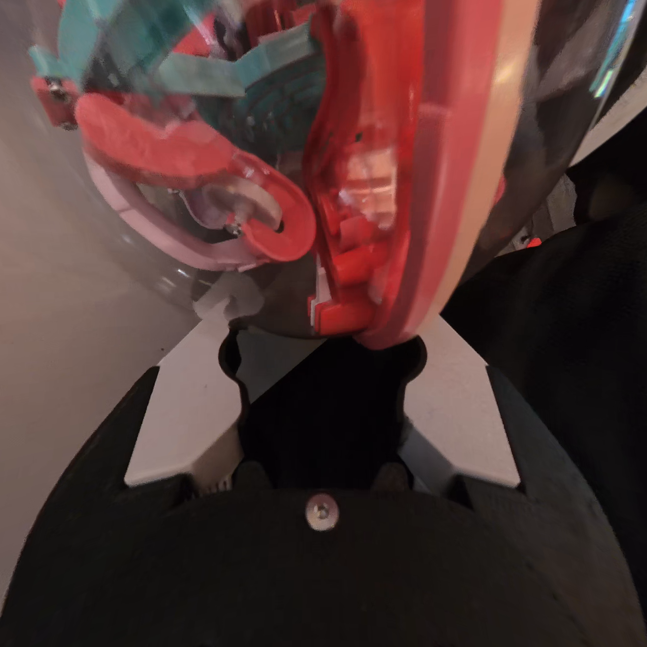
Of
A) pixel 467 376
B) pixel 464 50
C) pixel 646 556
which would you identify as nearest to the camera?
pixel 464 50

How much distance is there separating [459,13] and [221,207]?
0.186 feet

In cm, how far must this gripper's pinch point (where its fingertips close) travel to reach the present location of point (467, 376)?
8.8

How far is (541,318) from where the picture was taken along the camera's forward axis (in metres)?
0.171

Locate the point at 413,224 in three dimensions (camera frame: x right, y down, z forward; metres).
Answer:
(0.016, -0.017, 0.047)

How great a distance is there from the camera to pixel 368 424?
0.665 feet

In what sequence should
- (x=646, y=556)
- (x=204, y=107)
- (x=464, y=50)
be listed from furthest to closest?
(x=646, y=556) → (x=204, y=107) → (x=464, y=50)

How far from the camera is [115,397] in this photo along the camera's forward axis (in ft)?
0.459

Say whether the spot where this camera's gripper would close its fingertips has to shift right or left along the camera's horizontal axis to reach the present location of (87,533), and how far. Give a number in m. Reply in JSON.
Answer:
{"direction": "left", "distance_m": 0.043}

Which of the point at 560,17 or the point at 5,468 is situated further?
the point at 5,468

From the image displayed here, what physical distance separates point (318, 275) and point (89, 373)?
0.441 ft

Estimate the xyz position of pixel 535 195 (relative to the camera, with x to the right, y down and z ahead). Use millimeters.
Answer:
(52, -32, 67)

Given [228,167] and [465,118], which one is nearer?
[465,118]

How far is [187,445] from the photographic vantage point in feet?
0.210

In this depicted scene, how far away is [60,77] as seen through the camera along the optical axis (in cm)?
5.4

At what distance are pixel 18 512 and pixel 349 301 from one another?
181 millimetres

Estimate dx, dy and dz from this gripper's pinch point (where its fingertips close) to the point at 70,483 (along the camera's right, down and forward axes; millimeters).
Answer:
(-53, 49, -95)

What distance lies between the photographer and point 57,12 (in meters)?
0.110

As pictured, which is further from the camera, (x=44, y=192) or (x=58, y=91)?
(x=44, y=192)

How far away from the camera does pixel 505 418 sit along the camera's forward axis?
0.070m

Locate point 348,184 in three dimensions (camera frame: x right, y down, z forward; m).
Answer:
(0.006, -0.034, 0.066)

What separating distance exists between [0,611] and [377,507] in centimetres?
19.9

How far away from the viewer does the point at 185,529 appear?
0.047 m

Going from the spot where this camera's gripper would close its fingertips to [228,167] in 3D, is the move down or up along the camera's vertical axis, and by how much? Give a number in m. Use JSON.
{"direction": "up", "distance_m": 0.019}

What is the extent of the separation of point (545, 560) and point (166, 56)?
0.115 meters

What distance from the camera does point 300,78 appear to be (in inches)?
2.16
